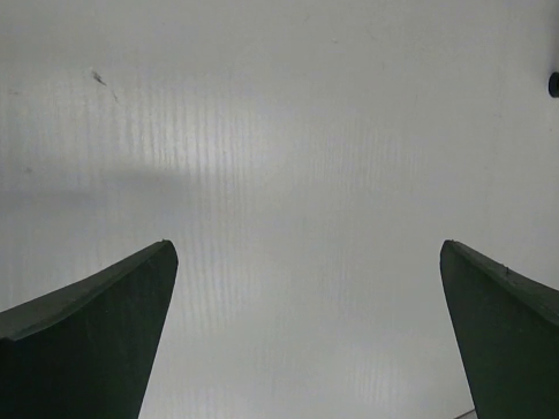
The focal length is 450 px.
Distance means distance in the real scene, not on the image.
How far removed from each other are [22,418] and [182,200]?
0.165 meters

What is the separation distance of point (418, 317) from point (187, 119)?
232 mm

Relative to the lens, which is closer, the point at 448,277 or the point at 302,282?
the point at 448,277

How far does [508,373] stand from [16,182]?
0.197 metres

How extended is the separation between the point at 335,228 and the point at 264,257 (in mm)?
53

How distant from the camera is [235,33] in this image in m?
0.233

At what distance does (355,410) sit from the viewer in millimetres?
328

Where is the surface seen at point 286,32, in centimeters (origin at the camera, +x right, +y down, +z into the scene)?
(0.4, -9.7, 24.6)

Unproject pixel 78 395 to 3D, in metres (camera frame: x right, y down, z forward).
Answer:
(-0.039, 0.037, 0.092)

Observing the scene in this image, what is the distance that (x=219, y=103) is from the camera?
235 mm

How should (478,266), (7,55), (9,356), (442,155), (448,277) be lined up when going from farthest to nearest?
1. (442,155)
2. (7,55)
3. (448,277)
4. (478,266)
5. (9,356)

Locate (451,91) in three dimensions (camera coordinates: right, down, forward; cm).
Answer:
(12.6, -8.6, 32.0)

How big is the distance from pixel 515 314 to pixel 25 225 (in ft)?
0.639

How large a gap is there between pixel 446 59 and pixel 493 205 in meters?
0.135

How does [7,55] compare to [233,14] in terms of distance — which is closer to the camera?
[7,55]

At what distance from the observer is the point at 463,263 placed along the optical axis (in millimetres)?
123

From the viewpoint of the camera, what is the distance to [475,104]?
1.100ft

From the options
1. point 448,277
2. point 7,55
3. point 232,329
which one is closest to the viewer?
point 448,277

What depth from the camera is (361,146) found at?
28.6cm

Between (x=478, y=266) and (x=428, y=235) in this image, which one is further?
(x=428, y=235)

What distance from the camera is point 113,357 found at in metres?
0.107

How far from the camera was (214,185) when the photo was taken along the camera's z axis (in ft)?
0.795

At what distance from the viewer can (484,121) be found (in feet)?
1.131
